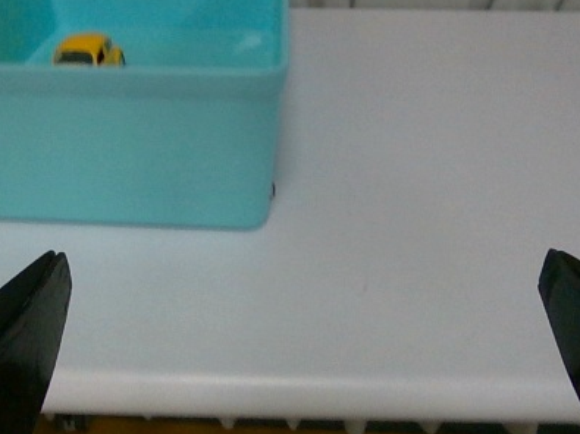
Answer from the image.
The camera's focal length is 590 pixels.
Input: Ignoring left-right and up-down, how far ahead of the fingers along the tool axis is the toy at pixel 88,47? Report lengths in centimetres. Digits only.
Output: 38.9
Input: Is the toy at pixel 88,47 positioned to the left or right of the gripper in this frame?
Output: left
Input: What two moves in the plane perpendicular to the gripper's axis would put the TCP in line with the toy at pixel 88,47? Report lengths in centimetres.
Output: 13.9 left, 11.6 down
